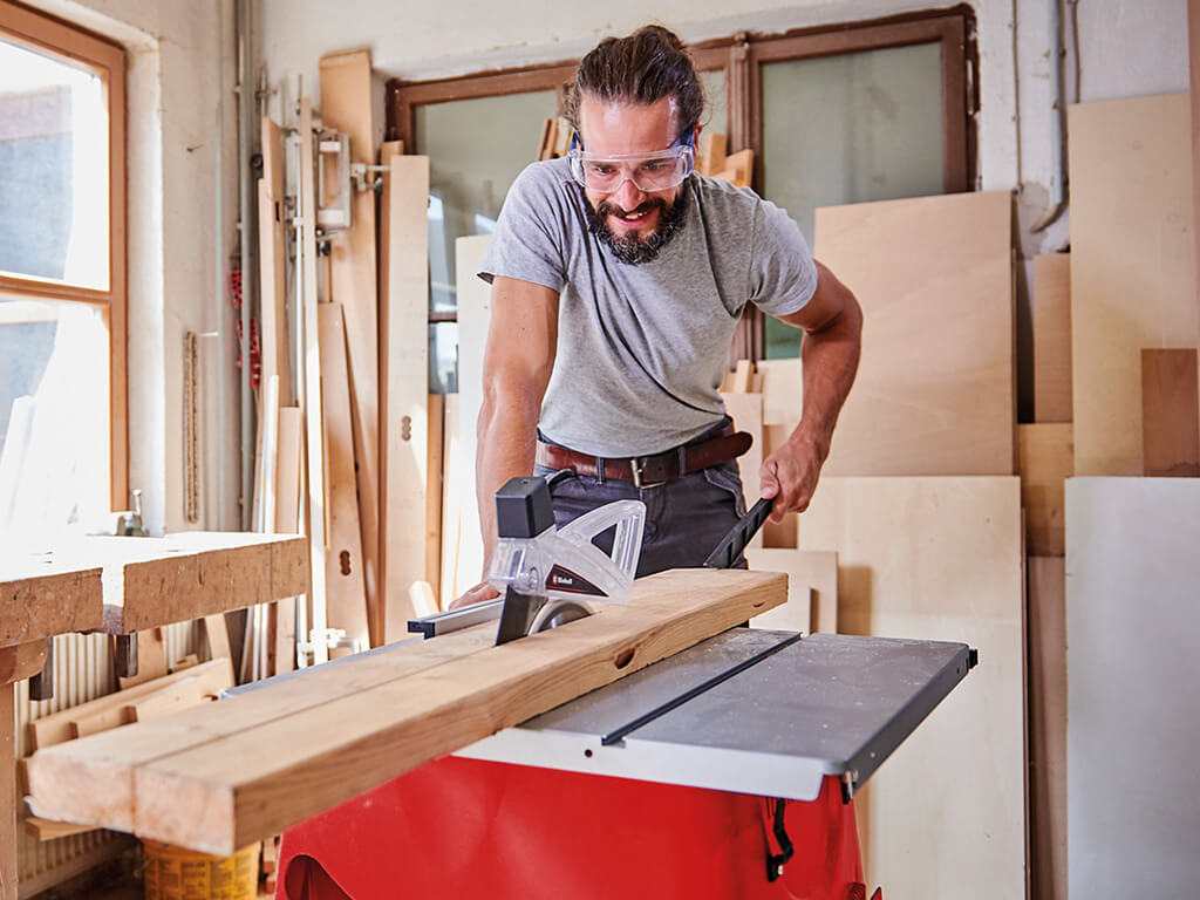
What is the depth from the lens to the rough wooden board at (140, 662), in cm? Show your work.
Opposite edges: (113, 665), (166, 654)
Actual span across the view ~ 16.8 cm
Span in pixels = sqrt((166 - 113)**2 + (665 - 654)**2) = 54 px
Focal length ~ 1050 px
Distance from the camera = focal length * actual span / span in pixels = 1050 * 16.8 / 54 = 326.7 cm
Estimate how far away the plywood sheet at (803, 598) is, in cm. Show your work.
Opposite edges: (748, 567), (838, 567)
Actual span across the view ~ 22.9 cm
Span in pixels = 838 - 748 = 90 px
Distance from the camera = focal length * actual span / span in pixels = 1050 * 22.9 / 90 = 267.2 cm
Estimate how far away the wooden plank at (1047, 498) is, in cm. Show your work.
Opposite edges: (1044, 423), (1048, 557)
Actual span across the view ~ 35.0 cm
Span in pixels = sqrt((1048 - 1044)**2 + (557 - 423)**2) = 134 px
Distance from the camera = focal length * actual span / span in pixels = 1050 * 35.0 / 134 = 274.3 cm
